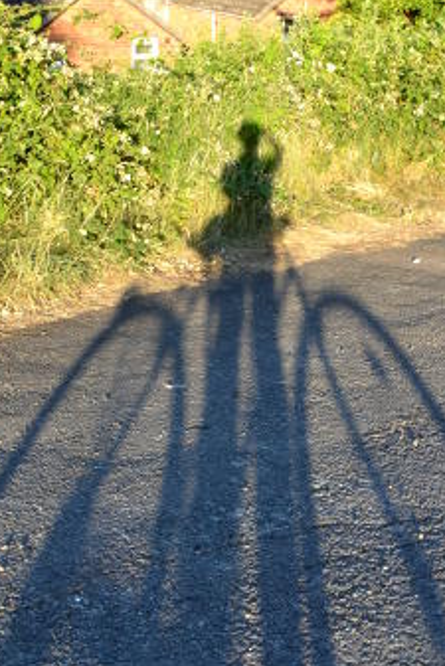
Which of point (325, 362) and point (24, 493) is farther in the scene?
point (325, 362)

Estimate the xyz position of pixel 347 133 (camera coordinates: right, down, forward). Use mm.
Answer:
(1172, -1867, 11667)

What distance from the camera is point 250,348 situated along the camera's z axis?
268 inches

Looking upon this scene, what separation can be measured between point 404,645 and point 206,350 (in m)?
3.32

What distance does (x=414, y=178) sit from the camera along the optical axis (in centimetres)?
1175

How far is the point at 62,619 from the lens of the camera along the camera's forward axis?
12.3 feet

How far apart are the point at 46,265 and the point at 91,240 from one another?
0.79 m

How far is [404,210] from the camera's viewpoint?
1103 cm

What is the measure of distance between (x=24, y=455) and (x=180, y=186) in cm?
475

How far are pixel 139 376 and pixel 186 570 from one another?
2.26 m

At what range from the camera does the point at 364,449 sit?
5.20m

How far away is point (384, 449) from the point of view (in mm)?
5207

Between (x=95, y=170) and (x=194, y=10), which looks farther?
(x=194, y=10)

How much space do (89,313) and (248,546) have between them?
3523 millimetres

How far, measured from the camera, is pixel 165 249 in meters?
8.88

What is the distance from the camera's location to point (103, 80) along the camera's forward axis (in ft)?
31.7

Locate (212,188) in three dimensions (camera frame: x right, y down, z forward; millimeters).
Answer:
(-76, -1120, 9667)

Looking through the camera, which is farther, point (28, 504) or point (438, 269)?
point (438, 269)

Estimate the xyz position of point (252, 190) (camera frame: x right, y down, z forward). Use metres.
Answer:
(0.24, -1.15, 10.08)

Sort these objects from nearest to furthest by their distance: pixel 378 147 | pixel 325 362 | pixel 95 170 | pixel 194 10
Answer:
pixel 325 362 → pixel 95 170 → pixel 378 147 → pixel 194 10

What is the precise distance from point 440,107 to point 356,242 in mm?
2974

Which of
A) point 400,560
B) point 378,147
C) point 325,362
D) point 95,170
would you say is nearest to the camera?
point 400,560

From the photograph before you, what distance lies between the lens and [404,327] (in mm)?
7245
